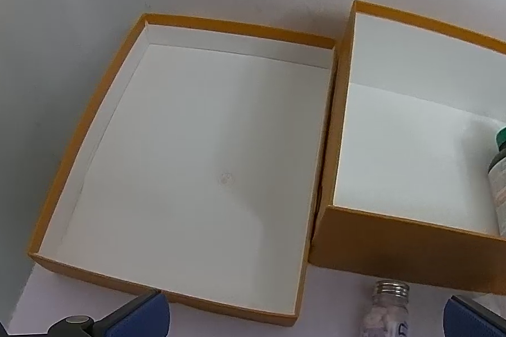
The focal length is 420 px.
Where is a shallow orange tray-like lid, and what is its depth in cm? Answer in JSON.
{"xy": [57, 265], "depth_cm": 30.2}
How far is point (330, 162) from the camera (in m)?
0.312
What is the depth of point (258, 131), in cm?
41.9
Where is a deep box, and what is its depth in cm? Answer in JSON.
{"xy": [432, 248], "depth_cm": 30.6}
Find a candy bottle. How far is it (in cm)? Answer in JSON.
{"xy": [384, 332], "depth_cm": 32.4}
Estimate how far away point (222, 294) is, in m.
0.339
